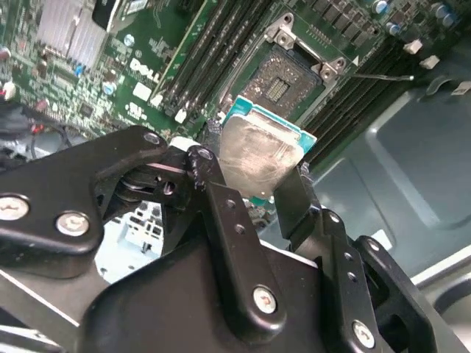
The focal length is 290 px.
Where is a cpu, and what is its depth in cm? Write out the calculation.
Position in the image: (257, 157)
Opposite edges: (221, 133), (288, 171)
Size in the image = sqrt((288 - 221)^2 + (171 - 133)^2) = 77 px
Actual size: about 3.9 cm
Distance from the camera = focal length * actual size / size in the image = 290 * 3.9 / 77 = 14.7 cm
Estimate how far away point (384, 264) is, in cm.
10.2
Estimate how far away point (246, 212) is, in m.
0.087
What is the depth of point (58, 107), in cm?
26.3
